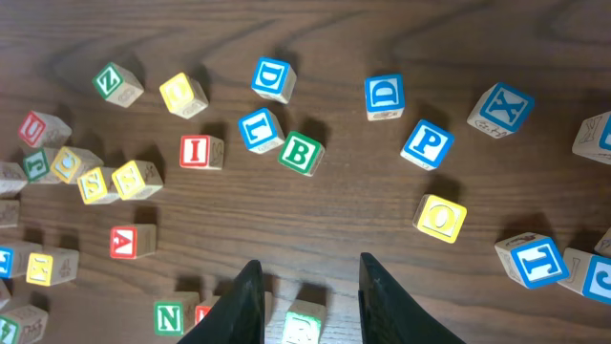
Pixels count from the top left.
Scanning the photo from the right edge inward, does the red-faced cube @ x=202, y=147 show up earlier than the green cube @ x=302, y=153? No
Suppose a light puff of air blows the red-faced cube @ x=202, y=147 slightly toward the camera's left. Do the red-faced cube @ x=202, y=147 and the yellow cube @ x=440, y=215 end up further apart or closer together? Further apart
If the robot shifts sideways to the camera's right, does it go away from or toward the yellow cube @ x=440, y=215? Toward
